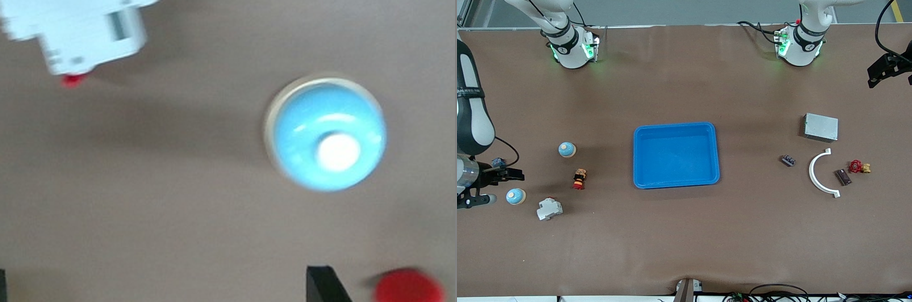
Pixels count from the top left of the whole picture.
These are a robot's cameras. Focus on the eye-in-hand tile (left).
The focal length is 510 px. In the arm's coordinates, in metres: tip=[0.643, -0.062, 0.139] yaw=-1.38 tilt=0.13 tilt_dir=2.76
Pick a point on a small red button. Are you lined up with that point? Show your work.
Small red button: pixel (407, 297)
Going straight down, the gripper lands at: (185, 139)
Offset right in the picture ≈ 0.129 m
Offset up in the picture ≈ -0.088 m
Picture right, in the arm's axes = (cos(yaw), sin(yaw)) = (cos(-1.38), sin(-1.38)) = (0.190, -0.982)
Picture up, in the arm's axes = (-sin(yaw), cos(yaw)) = (0.982, 0.190)
Move = offset right · picture right + offset up · picture up = 0.129 · (0.190, -0.982) + (-0.088) · (0.982, 0.190) = (-0.062, -0.143) m
New position = tip + move = (0.643, -0.062) + (-0.062, -0.143) = (0.581, -0.205) m
Length of the move = √((-0.062)² + (-0.143)²) = 0.156 m
Lined up (within 0.02 m)? 0.156 ≥ 0.02, so no
